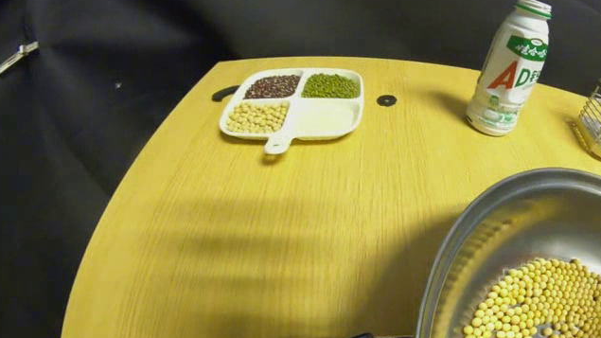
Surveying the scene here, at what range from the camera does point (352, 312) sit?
6.83 inches

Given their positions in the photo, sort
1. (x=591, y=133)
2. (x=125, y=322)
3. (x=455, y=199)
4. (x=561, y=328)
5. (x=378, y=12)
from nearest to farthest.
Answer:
1. (x=561, y=328)
2. (x=125, y=322)
3. (x=455, y=199)
4. (x=591, y=133)
5. (x=378, y=12)

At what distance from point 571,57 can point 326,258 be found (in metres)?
0.69

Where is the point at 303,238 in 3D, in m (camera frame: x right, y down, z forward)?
(0.001, 0.059, 0.223)

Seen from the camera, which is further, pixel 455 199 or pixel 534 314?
pixel 455 199

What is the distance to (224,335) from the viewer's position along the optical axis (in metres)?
0.17

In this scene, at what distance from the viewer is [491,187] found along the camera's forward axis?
0.489ft

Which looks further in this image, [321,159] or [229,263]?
[321,159]

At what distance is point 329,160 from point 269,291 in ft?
0.49

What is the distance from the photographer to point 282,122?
31.6cm

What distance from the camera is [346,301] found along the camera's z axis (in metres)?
0.18

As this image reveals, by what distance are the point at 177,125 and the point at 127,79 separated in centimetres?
33.0

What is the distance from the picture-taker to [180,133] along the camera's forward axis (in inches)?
13.82

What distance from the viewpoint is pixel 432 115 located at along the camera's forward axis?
34.1 cm

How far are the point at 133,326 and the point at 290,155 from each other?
0.22m

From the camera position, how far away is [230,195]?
264mm

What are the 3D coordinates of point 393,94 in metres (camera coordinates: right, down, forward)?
(0.118, -0.117, 0.383)

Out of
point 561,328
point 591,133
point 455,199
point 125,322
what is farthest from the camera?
point 591,133

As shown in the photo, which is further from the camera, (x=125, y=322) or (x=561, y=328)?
(x=125, y=322)

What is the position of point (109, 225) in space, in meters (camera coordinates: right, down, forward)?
(-0.192, 0.051, 0.251)

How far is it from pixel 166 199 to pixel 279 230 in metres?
0.12

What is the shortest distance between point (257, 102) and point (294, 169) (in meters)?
0.12

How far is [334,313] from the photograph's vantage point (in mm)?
175
